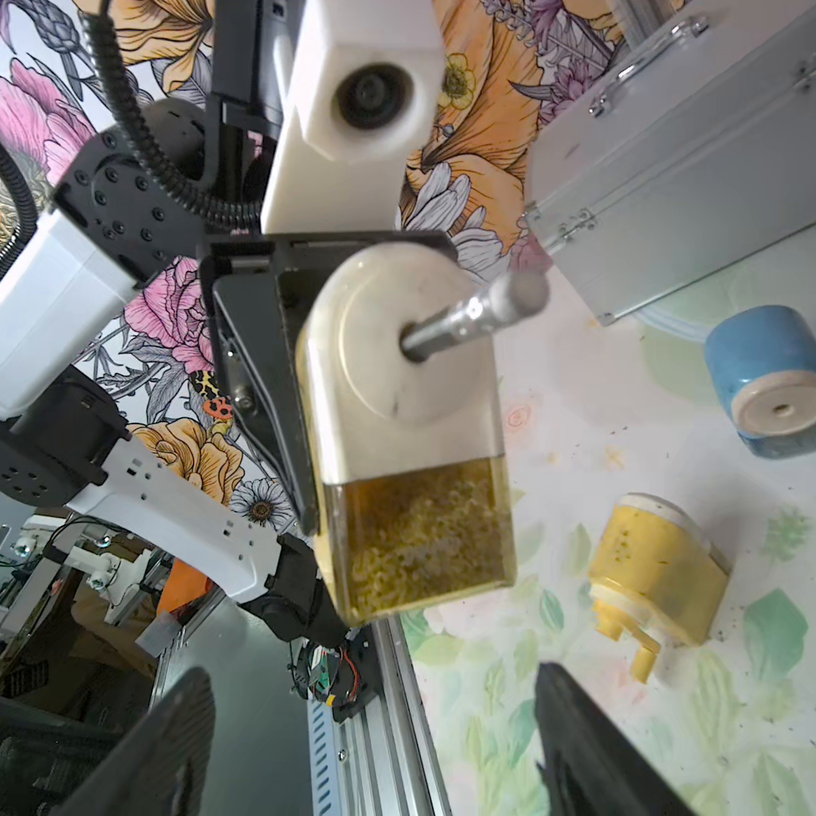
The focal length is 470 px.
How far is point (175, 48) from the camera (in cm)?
53.9
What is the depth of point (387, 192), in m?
0.165
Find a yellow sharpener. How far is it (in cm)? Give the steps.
Location: (658, 575)
Edge pixels: (597, 619), (702, 539)
Size in the image = √((702 - 597)² + (619 - 539)²) = 132 px
True size ≈ 8.0 cm
Depth = focal length · true size / size in the image = 470 · 8.0 / 132 = 28.5 cm
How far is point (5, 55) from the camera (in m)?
0.520
